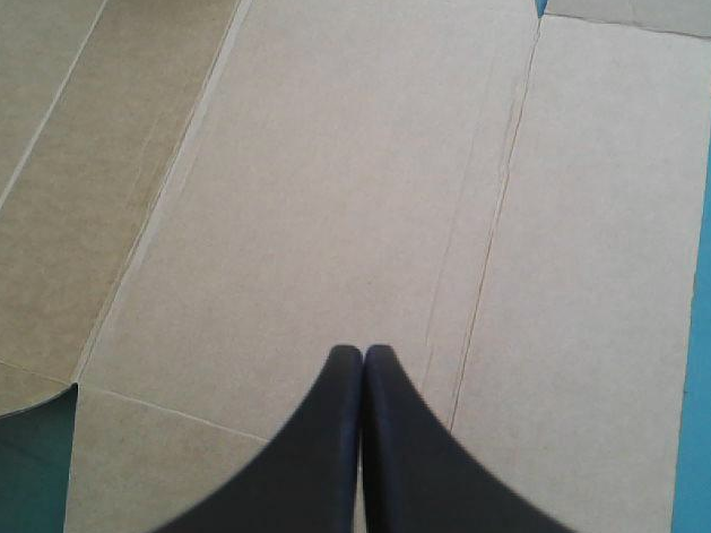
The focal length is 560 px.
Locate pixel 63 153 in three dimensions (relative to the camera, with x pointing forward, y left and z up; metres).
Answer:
(0.331, 0.173, 0.067)

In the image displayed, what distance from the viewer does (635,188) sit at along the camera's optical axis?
29.2 centimetres

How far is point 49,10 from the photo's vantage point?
0.368m

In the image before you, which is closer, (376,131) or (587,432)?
(587,432)

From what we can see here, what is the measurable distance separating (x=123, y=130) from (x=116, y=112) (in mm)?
14

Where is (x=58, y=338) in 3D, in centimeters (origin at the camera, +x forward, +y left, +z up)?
(29.6, 15.5, -3.7)

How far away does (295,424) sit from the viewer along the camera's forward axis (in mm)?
88

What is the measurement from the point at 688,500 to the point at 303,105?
0.274 meters

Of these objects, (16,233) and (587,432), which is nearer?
(587,432)

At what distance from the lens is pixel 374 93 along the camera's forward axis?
1.069ft

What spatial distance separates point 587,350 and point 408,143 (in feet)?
0.467

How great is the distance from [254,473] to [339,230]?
23.1 centimetres

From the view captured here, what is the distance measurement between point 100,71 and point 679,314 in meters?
0.355

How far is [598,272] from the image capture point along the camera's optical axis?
0.281m

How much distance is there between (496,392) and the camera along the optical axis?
26.8cm

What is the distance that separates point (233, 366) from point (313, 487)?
221 mm

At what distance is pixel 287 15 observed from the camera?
349mm

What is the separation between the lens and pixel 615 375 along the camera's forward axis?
0.266 m

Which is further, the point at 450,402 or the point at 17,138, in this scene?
the point at 17,138

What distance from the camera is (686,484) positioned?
0.249 m

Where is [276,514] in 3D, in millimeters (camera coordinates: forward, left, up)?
(64, 9, -27)
